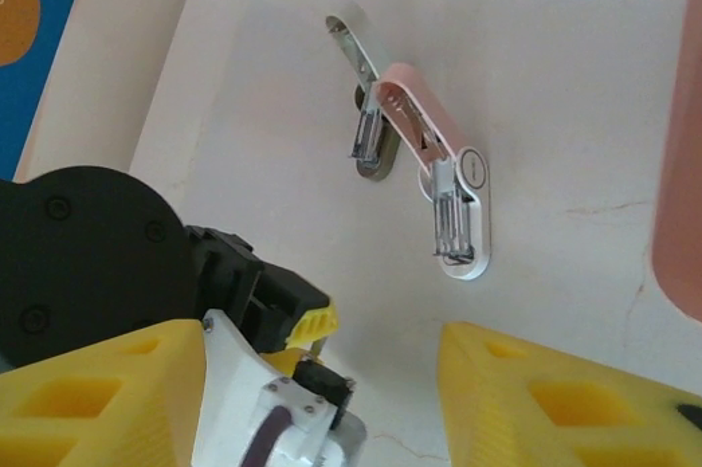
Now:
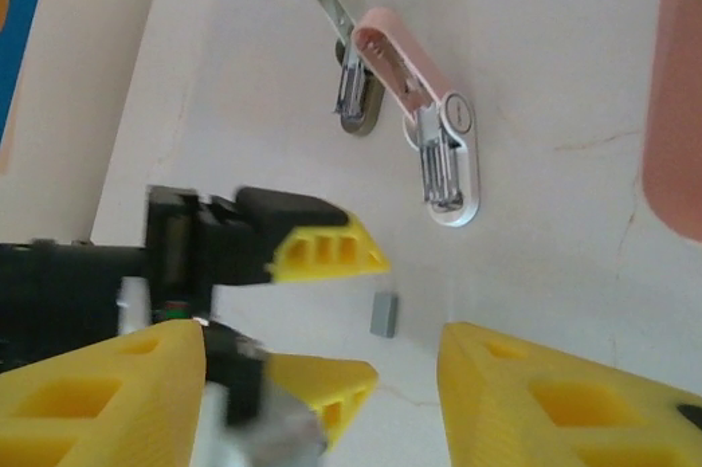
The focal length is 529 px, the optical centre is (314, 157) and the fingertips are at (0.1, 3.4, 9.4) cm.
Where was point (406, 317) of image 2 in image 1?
[412, 367]
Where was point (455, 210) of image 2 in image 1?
[466, 263]
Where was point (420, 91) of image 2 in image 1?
[437, 145]
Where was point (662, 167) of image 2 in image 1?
[671, 243]
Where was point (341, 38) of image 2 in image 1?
[361, 84]
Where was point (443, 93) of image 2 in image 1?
[459, 148]
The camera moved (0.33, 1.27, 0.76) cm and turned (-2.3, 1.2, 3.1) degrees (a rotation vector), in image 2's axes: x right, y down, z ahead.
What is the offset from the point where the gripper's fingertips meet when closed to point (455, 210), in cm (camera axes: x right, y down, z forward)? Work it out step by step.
In image 1: (466, 263)
Lens distortion: small
Corrected for the turn = (466, 263) rotated by (2.3, -1.2, -3.1) degrees = (458, 233)
Parallax in y = 233 - 210 = 23 px
Pixels from centre = 233 - 157 = 76 px
Depth = (focal length · move down - pixels from centre · move ahead) / parallax = (529 · 1.27 - 76 · 0.76) / 23 = (671.83 - 57.76) / 23 = 614.07 / 23 = 26.7 cm
Right of the camera = (x - centre x) · depth / focal length = (455 - 314) · 26.7 / 529 = 7.1 cm
Down from the camera = (y - centre y) · depth / focal length = (210 - 157) · 26.7 / 529 = 2.7 cm
Offset = (right, down, depth) - fingertips = (7.1, 2.7, 26.7) - (0.1, 3.4, 9.4) = (7.0, -0.7, 17.3) cm
Between the fingers? no
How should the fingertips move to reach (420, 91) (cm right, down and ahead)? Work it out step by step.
In image 1: (437, 145)
Lens distortion: small
Corrected for the turn = (437, 145) rotated by (2.3, -1.2, -3.1) degrees = (424, 118)
Parallax in y = 118 - 91 = 27 px
Pixels from centre = 118 - 157 = -39 px
Depth = (focal length · move down - pixels from centre · move ahead) / parallax = (529 · 1.27 - (-39) · 0.76) / 27 = (671.83 - (-29.64)) / 27 = 701.47 / 27 = 26.0 cm
Right of the camera = (x - centre x) · depth / focal length = (420 - 314) · 26.0 / 529 = 5.2 cm
Down from the camera = (y - centre y) · depth / focal length = (91 - 157) · 26.0 / 529 = -3.2 cm
Offset = (right, down, depth) - fingertips = (5.2, -3.2, 26.0) - (0.1, 3.4, 9.4) = (5.1, -6.6, 16.6) cm
Between the fingers? no
